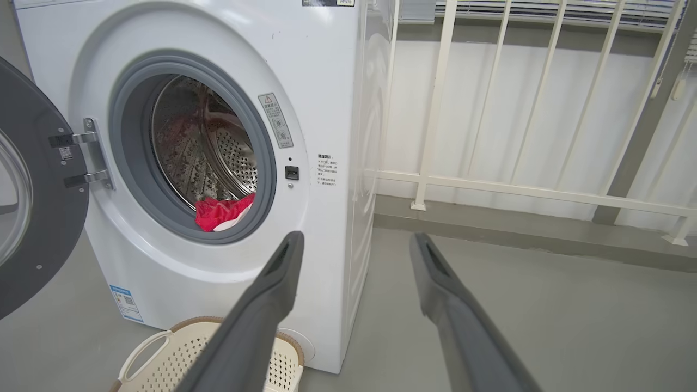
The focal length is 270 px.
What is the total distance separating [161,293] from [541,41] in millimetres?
1687

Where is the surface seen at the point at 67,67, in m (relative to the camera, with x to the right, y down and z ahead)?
(-0.497, -0.265, 0.441)

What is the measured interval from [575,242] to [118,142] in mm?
1637

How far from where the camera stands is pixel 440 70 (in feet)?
3.76

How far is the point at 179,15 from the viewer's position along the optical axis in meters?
0.38

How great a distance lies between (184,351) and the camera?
575mm

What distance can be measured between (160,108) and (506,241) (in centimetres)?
139.0

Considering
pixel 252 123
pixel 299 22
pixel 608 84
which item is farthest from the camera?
pixel 608 84

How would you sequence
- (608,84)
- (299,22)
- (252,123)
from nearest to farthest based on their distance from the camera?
(299,22), (252,123), (608,84)

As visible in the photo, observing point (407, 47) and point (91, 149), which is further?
point (407, 47)

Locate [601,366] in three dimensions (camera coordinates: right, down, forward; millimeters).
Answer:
(677, 399, 668)

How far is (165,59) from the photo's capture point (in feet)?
1.37

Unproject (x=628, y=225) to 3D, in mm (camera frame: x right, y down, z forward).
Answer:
(1484, 48, 1333)

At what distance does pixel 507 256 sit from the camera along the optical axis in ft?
3.85

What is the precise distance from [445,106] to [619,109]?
0.78 meters

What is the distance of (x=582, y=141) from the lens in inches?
48.24

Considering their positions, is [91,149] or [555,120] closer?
[91,149]

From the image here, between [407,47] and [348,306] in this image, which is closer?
[348,306]

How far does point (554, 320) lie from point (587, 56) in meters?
1.13

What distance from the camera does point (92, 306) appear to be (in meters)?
0.80

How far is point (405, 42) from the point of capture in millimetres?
1239

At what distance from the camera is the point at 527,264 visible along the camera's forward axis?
1.11 meters

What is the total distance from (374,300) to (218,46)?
774 mm
